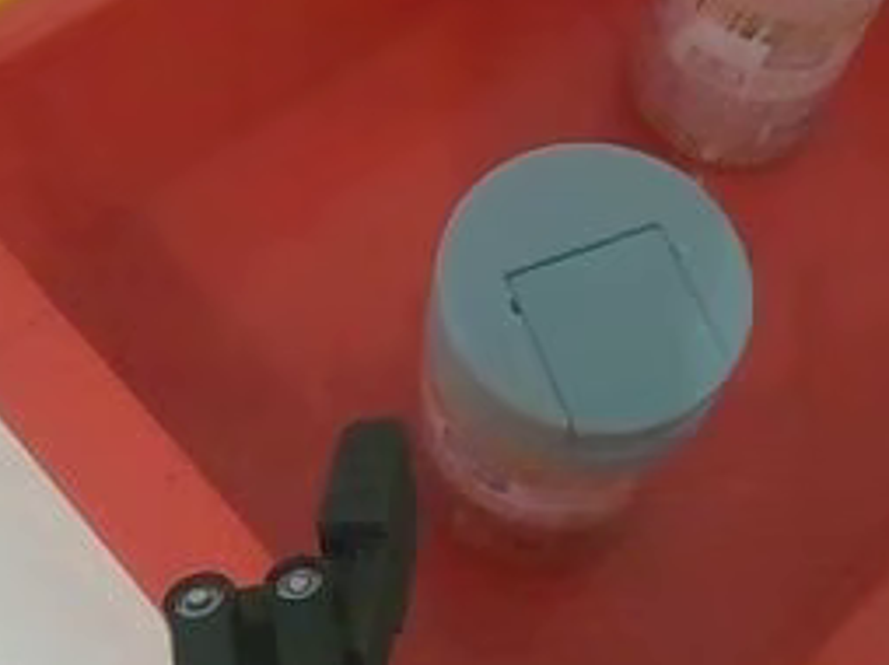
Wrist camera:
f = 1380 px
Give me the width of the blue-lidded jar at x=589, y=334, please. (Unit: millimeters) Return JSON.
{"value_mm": 48}
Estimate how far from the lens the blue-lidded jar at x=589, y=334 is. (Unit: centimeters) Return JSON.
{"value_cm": 20.4}
